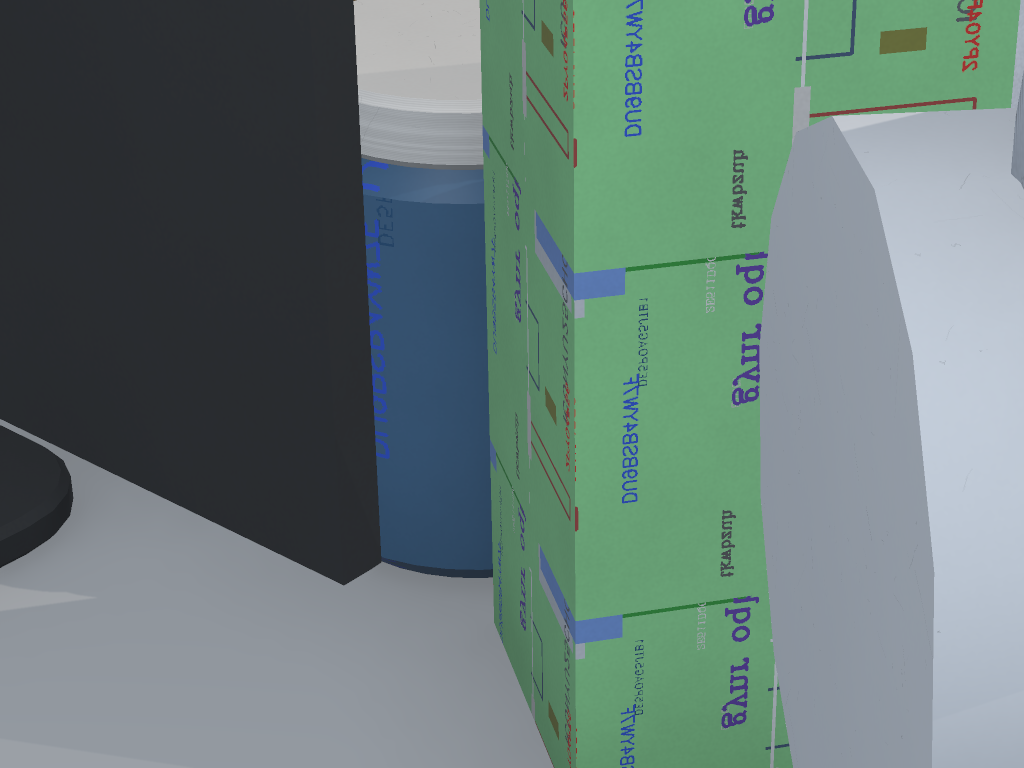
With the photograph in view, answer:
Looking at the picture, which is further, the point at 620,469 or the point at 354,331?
the point at 620,469

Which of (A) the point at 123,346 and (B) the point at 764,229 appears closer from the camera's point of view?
(A) the point at 123,346

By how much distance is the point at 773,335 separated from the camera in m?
0.326

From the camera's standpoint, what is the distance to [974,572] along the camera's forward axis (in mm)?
239

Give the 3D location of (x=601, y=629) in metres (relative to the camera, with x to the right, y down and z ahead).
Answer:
(0.016, 0.044, 0.413)

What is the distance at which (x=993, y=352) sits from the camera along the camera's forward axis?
0.800 feet

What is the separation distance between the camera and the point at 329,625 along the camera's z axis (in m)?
0.494

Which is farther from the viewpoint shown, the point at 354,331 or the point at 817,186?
the point at 354,331

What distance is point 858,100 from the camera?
1.237ft

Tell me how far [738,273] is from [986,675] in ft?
0.502

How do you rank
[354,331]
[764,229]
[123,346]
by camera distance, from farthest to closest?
[764,229], [123,346], [354,331]

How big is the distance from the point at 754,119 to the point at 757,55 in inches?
0.43

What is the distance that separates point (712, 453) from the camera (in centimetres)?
40.2

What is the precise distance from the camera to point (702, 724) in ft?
1.406

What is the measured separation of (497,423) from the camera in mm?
461

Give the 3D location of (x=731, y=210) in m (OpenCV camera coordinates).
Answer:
(0.036, -0.029, 0.381)

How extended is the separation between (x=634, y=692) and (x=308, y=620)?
99mm

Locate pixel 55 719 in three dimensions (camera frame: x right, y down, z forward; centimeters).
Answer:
(-9.2, 6.8, 46.5)

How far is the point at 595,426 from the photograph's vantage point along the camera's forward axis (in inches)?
15.50

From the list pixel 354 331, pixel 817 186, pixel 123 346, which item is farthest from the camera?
pixel 123 346

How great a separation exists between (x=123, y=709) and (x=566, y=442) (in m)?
0.124

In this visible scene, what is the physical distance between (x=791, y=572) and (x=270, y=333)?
8.1 centimetres

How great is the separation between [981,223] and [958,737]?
0.185 feet
